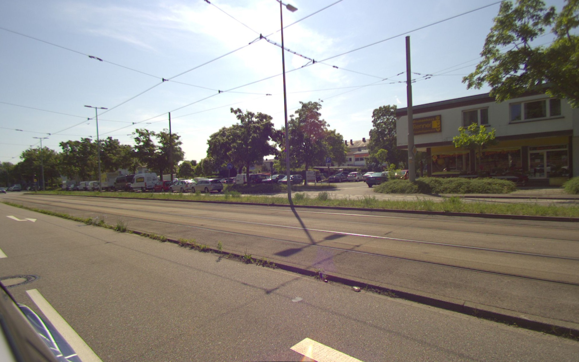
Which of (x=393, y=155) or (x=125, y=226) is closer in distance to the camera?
(x=125, y=226)

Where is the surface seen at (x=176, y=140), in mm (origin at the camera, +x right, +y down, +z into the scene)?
(-17777, -6220, 49246)

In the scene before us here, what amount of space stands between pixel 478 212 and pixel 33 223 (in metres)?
16.8

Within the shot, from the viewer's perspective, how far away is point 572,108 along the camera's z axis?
66.1 ft

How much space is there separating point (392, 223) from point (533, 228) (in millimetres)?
3188

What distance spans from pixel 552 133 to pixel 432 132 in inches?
307

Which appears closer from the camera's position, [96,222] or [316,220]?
[316,220]

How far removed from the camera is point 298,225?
9.00 meters

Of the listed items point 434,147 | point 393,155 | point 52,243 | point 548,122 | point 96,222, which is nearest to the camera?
point 52,243

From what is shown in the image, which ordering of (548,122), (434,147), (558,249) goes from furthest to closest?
(434,147)
(548,122)
(558,249)

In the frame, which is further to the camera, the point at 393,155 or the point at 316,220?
the point at 393,155

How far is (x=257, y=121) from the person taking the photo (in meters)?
33.0

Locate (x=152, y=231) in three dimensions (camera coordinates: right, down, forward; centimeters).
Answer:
(-404, 151, 915)

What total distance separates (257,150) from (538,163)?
27192 mm

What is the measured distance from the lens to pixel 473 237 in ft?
21.4

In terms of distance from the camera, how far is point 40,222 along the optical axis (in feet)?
42.7

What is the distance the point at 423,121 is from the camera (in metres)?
26.3

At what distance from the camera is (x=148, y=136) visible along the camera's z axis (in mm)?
46729

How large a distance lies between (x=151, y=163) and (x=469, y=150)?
1587 inches

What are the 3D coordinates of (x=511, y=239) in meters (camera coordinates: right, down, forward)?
(4.66, 1.18, 6.18)

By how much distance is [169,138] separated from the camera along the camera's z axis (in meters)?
43.6

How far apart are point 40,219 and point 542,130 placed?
3101cm

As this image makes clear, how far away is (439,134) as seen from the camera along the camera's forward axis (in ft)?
84.1
